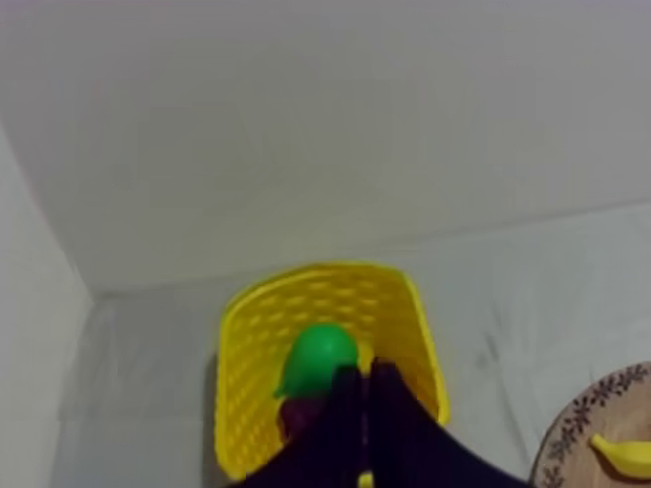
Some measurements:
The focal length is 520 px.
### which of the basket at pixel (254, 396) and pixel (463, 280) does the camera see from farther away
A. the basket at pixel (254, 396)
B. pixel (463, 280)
B.

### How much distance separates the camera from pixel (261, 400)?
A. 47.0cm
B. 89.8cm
A.

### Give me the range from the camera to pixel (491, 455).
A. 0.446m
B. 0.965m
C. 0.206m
A.

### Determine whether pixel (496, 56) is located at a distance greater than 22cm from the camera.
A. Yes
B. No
A.

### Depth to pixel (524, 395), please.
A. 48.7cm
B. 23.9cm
A.

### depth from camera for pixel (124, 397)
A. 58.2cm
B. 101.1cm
A.

